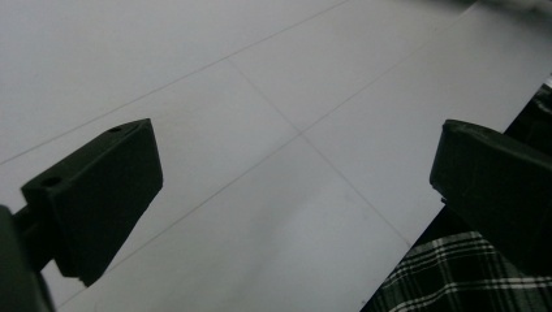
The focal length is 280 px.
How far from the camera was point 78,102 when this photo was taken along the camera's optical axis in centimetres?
19.4

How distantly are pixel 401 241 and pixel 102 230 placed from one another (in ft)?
0.58

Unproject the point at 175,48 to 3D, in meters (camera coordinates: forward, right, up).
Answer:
(0.232, -0.083, 0.089)

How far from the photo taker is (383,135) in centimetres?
22.5

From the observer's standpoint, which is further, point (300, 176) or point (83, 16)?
point (83, 16)

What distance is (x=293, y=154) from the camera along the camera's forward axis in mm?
204

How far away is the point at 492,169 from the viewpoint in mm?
68

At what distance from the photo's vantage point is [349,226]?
0.605 feet

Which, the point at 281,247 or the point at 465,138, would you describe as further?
the point at 281,247

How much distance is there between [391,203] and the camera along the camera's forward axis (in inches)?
7.79

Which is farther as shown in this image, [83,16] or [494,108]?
[494,108]

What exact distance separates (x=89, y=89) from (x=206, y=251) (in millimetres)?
144

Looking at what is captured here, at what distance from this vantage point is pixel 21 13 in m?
0.22

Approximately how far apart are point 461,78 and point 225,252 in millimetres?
273

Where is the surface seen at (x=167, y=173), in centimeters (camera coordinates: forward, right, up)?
(18.1, -7.0, -1.1)

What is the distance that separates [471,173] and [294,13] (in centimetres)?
25.5

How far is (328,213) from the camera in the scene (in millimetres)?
186

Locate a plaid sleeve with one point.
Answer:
[456,273]
